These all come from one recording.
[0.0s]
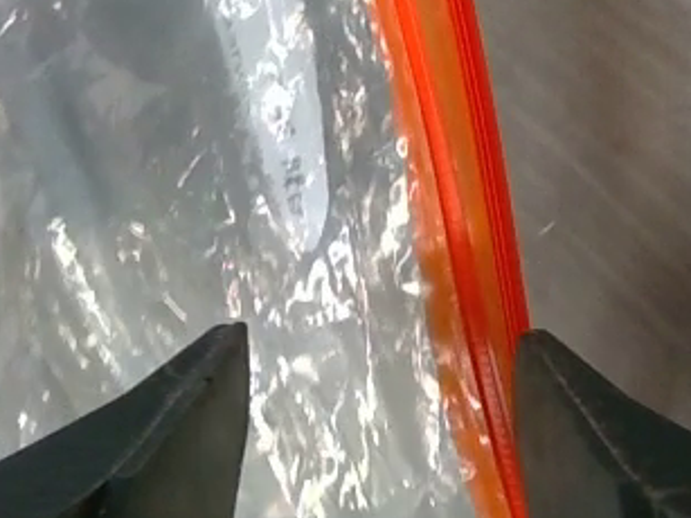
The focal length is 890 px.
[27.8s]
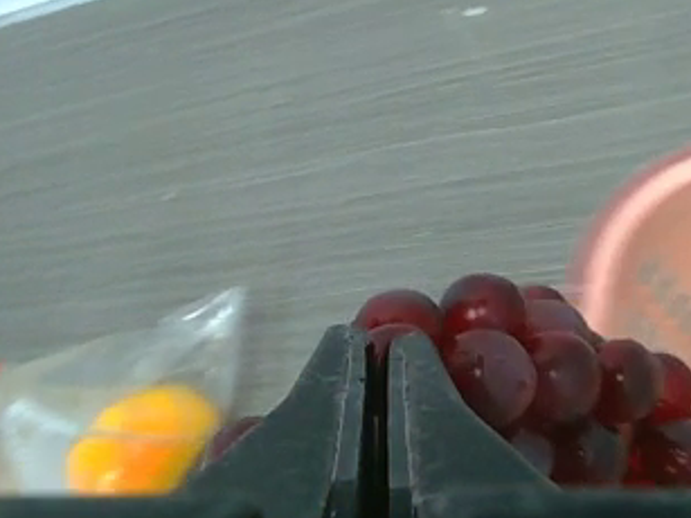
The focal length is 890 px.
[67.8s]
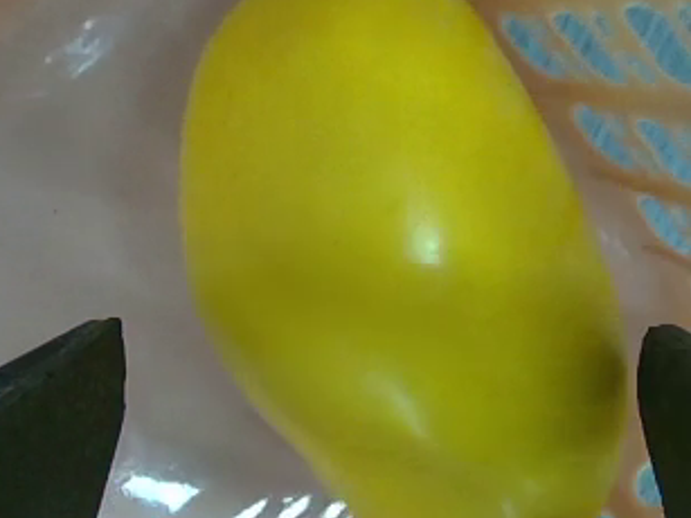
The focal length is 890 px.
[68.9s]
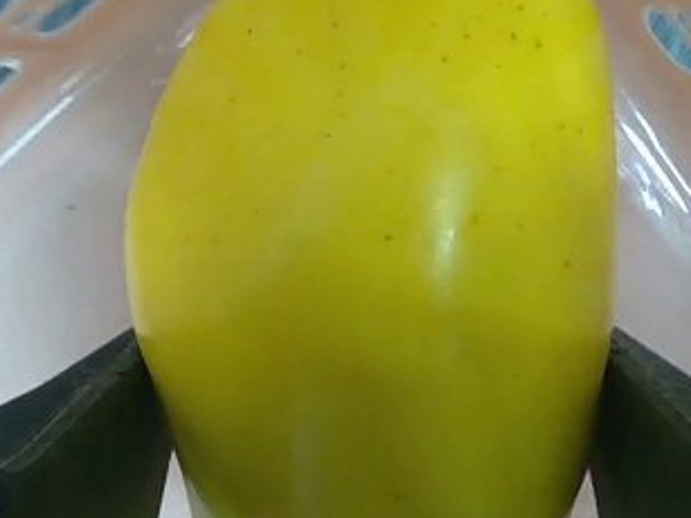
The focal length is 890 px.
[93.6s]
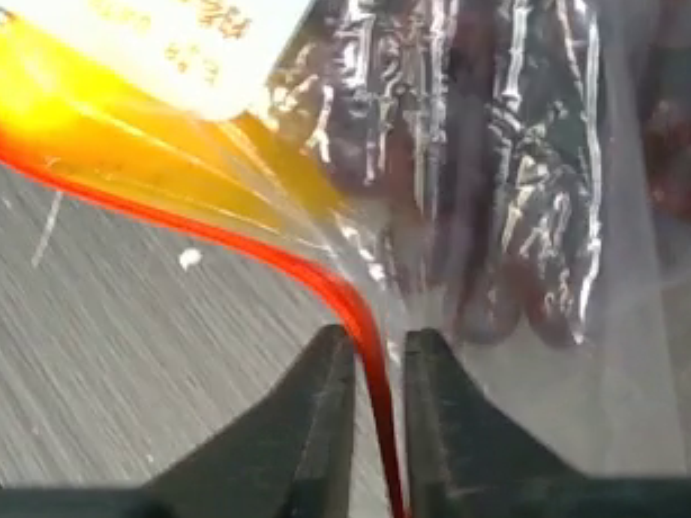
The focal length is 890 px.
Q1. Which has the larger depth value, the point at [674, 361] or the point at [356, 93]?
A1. point at [674, 361]

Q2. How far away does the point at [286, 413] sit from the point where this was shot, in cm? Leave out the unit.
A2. 10.3

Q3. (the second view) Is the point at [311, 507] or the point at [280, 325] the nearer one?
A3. point at [311, 507]

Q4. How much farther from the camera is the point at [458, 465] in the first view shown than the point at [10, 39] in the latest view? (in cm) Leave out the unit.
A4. 2.7

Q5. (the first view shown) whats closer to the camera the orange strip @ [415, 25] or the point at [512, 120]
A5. orange strip @ [415, 25]

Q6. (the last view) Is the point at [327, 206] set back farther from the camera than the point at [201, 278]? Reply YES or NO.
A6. NO

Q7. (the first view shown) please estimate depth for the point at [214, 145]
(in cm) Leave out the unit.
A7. 24.4

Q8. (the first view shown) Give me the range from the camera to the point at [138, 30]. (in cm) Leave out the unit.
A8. 26.3

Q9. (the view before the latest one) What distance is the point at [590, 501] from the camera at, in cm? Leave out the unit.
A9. 20.1

